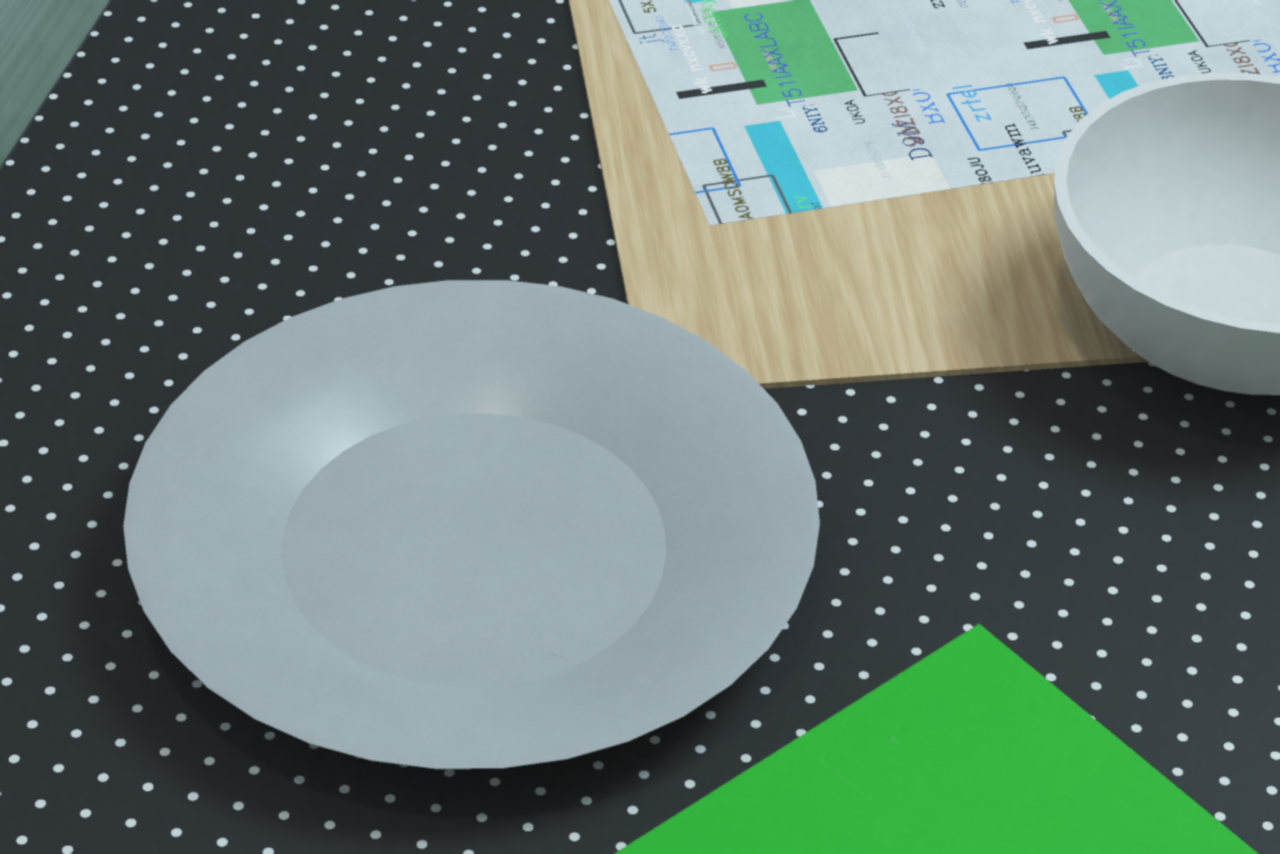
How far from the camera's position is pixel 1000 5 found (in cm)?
85.9

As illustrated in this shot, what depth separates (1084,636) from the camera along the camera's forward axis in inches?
26.69

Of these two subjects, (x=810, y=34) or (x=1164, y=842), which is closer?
(x=1164, y=842)

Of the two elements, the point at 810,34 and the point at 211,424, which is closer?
the point at 211,424

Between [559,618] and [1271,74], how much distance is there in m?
0.297

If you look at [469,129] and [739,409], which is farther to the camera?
[469,129]

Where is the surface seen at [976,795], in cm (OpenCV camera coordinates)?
(7.1, 7.7, 61.6)

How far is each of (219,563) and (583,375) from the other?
0.348ft

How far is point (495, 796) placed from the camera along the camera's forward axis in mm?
639

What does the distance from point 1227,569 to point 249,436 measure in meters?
0.235

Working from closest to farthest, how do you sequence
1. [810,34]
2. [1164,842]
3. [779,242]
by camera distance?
[1164,842]
[779,242]
[810,34]

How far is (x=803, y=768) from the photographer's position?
62.0 cm

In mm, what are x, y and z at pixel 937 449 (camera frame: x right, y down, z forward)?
(73, 6, 723)

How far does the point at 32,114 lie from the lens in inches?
48.90

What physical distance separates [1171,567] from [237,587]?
21.9 centimetres

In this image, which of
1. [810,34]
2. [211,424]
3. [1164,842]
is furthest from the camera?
[810,34]

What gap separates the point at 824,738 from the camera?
626mm

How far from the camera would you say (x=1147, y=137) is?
766 millimetres

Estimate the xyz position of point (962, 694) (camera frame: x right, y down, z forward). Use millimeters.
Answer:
(70, 58, 636)

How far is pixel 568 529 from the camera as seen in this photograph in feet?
2.267

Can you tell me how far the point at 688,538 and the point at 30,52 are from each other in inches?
24.82

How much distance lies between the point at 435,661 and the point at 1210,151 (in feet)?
0.848

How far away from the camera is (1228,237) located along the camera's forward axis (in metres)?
0.774
